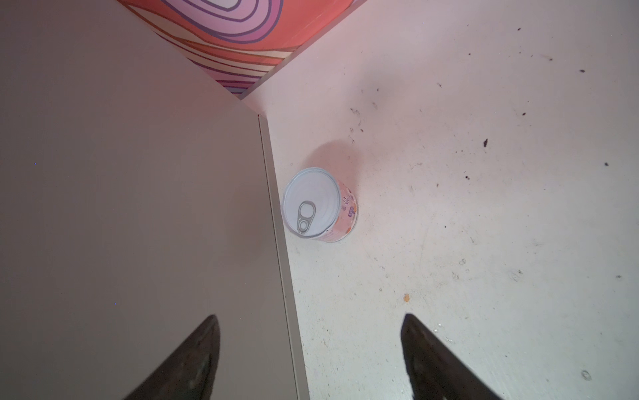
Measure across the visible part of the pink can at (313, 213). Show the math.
Physical size ≈ 7.0 cm
Edge pixels: (297, 235), (338, 182)
Apparent size = √((338 - 297)² + (235 - 182)²) = 67 px
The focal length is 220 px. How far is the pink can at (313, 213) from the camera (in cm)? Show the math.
Distance = focal length × physical size / apparent size = 220 × 7.0 / 67 = 23.0 cm
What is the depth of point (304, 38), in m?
0.402
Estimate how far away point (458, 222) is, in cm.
22.5
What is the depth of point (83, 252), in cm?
13.9
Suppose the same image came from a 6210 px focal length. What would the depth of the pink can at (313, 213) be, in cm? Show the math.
Distance = focal length × physical size / apparent size = 6210 × 7.0 / 67 = 648.8 cm
